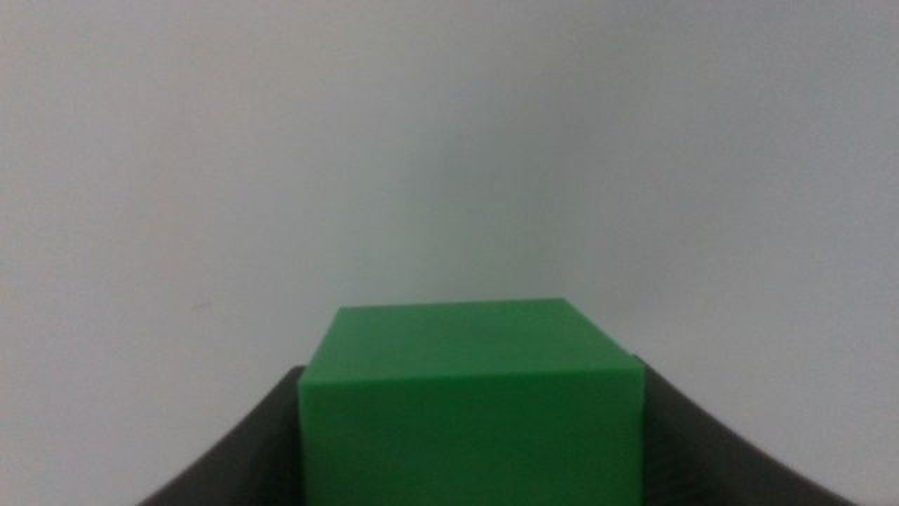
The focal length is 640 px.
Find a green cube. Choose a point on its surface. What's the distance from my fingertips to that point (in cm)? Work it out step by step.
Where the fingertips would meet: at (470, 419), depth ~ 11.9 cm
Green cube: at (472, 398), depth ~ 10.2 cm
Forward = object depth - fingertip depth = 10.2 - 11.9 = -1.7 cm
Right of the fingertips ~ 0.0 cm
Down from the fingertips ~ -0.8 cm
Distance = sqrt(forward**2 + right**2 + down**2) = sqrt((-1.7)**2 + 0.0**2 + (-0.8)**2) = 1.9 cm
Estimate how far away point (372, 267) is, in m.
0.169
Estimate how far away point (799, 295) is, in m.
0.177
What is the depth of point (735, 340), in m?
0.176
